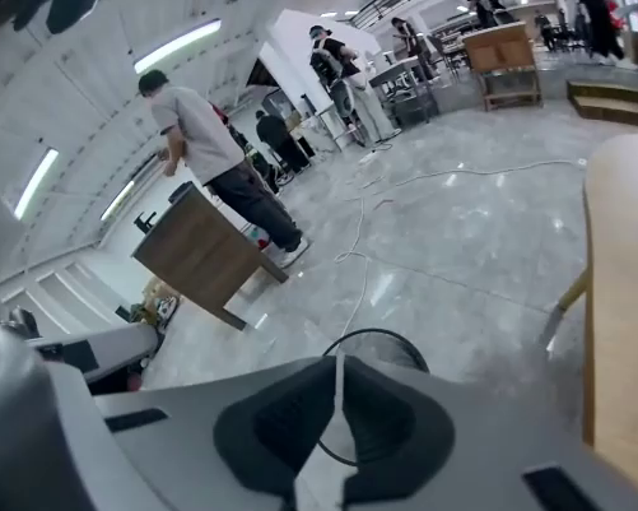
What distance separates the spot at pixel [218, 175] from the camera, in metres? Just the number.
0.977

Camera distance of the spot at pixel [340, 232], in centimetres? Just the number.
119.0

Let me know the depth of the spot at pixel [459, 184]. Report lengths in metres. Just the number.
0.820

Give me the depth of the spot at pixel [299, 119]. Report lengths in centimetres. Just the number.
353.0

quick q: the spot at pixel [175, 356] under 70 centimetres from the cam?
no

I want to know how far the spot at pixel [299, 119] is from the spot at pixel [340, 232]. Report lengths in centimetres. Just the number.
358.2

